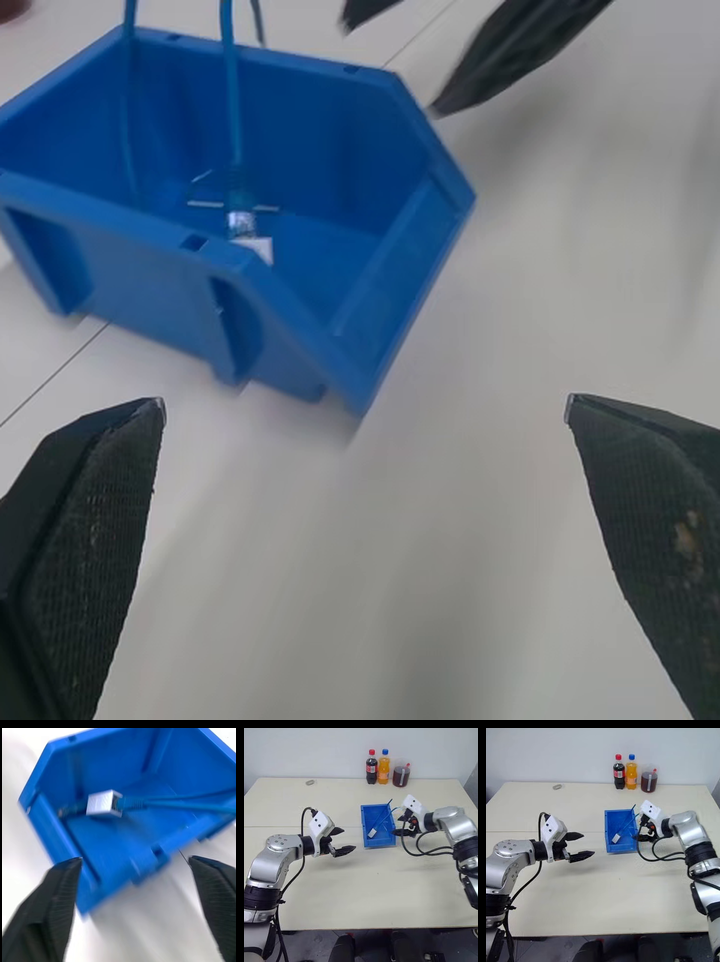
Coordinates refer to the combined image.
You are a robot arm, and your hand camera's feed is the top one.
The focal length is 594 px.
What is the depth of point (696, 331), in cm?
24.5
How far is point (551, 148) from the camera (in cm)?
32.6
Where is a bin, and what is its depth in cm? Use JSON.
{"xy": [357, 329], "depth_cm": 19.9}
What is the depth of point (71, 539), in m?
0.07
